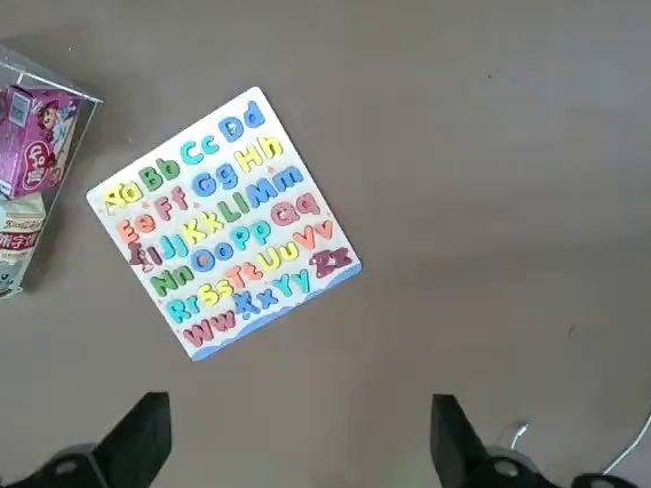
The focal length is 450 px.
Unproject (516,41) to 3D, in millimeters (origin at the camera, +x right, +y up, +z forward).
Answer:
(260, 276, 608)

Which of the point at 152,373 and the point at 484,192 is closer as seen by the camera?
the point at 484,192

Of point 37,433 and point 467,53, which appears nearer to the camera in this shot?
point 467,53

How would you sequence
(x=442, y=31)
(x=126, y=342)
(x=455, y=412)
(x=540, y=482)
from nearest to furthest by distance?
(x=540, y=482) < (x=455, y=412) < (x=442, y=31) < (x=126, y=342)

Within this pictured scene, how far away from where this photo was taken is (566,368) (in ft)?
2.238

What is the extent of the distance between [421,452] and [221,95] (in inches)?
24.73

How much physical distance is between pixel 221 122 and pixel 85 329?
38.0cm

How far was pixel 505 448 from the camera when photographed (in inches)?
27.77

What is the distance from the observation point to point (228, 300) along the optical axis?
2.176 ft

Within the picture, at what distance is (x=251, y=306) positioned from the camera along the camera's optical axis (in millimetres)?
665

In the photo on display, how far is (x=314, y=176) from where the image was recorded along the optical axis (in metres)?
0.637

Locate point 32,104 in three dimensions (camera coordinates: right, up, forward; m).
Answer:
(-0.340, 0.162, 0.516)

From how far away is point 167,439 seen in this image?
13.8 centimetres

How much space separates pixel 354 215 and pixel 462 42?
277 millimetres

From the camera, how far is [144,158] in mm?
634

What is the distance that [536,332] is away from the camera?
26.49 inches

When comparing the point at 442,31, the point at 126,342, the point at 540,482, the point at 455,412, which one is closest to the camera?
the point at 540,482

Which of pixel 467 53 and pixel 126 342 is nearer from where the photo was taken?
pixel 467 53

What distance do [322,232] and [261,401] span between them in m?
0.287

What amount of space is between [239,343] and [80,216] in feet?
0.983

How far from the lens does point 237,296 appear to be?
2.173 ft

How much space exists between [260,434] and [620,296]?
23.56 inches

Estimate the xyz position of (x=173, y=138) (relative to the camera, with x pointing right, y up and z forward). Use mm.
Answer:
(-214, 148, 629)
